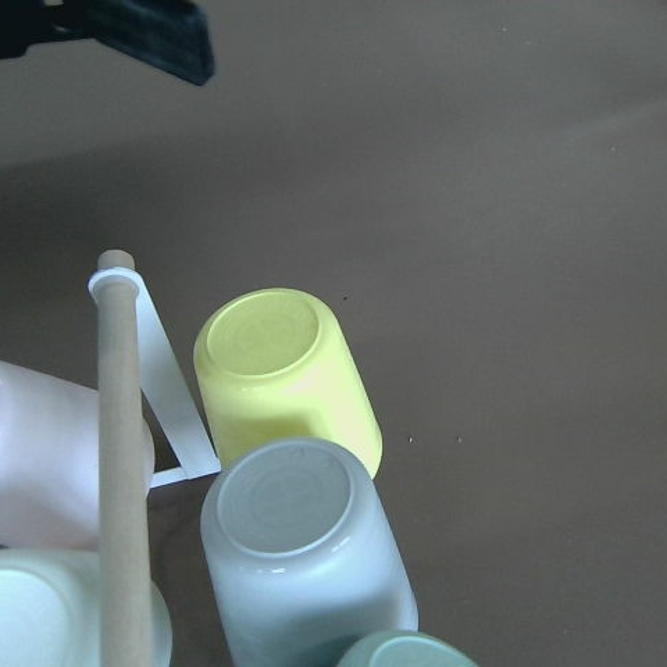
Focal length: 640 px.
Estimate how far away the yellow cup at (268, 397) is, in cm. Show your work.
Actual size ≈ 6.3 cm
Edges: (207, 417), (357, 370)
Size in the image = √((357 − 207)² + (417 − 370)²) = 157 px
Depth = focal length × actual size ÷ size in the image = 640 × 6.3 ÷ 157 = 25.7 cm
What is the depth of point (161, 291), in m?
0.476
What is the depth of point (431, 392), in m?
0.418
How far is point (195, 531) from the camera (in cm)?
36.4
